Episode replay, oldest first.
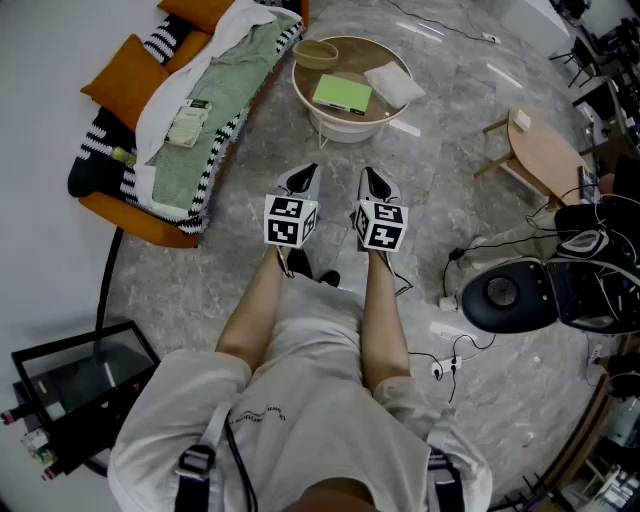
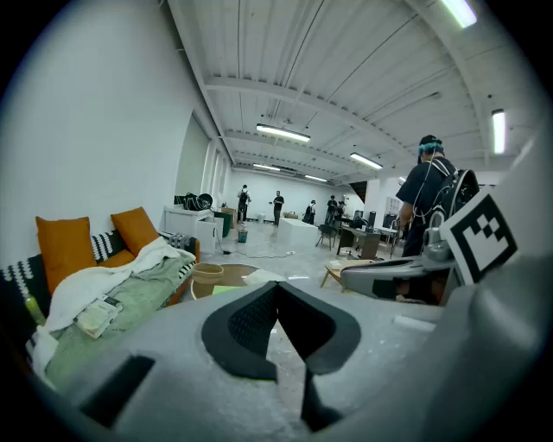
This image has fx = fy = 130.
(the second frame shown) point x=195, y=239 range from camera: 125 cm
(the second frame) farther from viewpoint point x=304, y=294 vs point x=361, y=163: point x=361, y=163
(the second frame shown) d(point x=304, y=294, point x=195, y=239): 147 cm
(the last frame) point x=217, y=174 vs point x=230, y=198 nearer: point x=217, y=174
